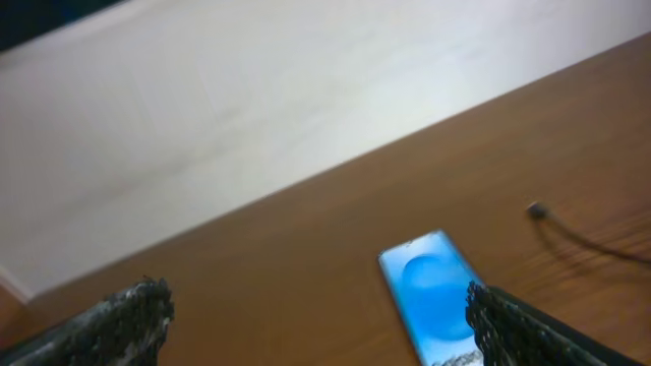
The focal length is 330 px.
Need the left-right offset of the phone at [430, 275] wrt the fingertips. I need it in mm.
Right 103 mm.

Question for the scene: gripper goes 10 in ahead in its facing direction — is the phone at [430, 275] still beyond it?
No.

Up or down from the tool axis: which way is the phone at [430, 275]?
Down.

